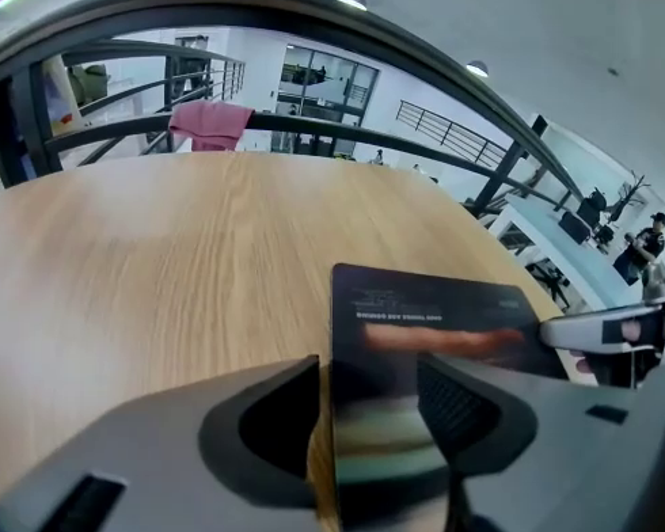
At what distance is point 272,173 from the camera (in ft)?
0.79

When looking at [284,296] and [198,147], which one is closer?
[284,296]

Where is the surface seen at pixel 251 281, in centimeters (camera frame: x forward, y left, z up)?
(14.0, 5.6, -1.1)

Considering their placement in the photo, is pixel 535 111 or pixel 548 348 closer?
pixel 548 348

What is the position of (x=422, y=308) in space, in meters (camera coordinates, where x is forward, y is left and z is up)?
(0.147, -0.069, -0.034)

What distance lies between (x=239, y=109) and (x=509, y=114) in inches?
27.87

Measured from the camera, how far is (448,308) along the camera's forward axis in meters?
0.15

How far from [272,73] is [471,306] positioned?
22.415 ft

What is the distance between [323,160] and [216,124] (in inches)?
7.78

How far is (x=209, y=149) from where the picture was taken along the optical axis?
0.31 meters

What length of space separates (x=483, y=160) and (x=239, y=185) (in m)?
5.91

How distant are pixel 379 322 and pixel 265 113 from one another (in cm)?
39.8

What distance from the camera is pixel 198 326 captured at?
4.40 inches

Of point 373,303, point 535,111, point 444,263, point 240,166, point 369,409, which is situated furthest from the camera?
point 535,111

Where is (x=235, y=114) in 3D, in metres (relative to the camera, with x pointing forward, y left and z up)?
(0.295, 0.178, 0.256)

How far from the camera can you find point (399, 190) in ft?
0.95

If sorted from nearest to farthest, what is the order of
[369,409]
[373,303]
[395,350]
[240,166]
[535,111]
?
[369,409] → [395,350] → [373,303] → [240,166] → [535,111]

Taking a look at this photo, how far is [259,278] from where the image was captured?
0.14 meters

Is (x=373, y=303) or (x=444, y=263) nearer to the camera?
(x=373, y=303)

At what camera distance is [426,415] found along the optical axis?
0.09 metres

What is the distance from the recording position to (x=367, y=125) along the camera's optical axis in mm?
6051

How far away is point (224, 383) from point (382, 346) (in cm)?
8.9

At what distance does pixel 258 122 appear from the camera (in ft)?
1.06
